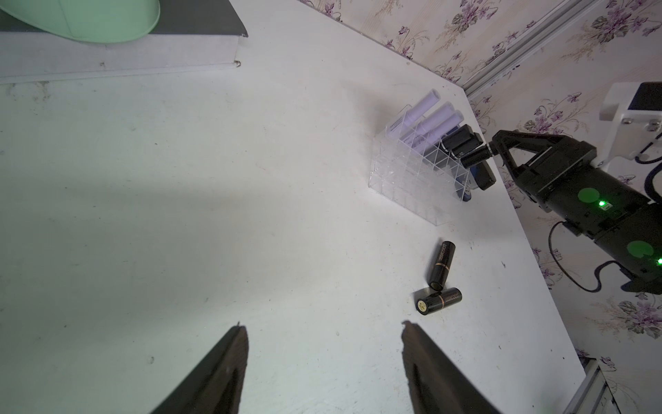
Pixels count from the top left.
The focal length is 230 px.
What left-right shift would put the TCP in line with the organizer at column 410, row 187? In centimeters, please. -> 13.7 cm right to line up with the organizer.
What is the current distance between the fingertips and the black lipstick tube at column 447, row 249? In centimeters, please. -> Approximately 31.4 cm.
After going 69 cm forward, am I still short of the organizer? -> no
